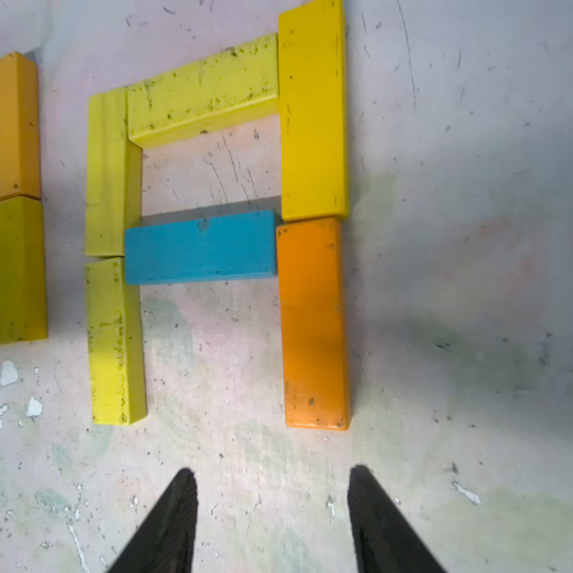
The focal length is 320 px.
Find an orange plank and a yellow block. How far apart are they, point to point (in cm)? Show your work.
Orange plank: pixel (309, 249), depth ≈ 14.9 cm
Yellow block: pixel (217, 92), depth ≈ 16.8 cm
Difference across the image ≈ 9.1 cm
Depth difference = 16.8 − 14.9 = 1.9 cm
Straight-line distance = √(difference across the image² + depth difference²) = √(9.1² + 1.9²) = 9.3 cm
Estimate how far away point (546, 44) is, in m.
0.129
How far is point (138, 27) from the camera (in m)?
0.206
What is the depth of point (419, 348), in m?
0.144
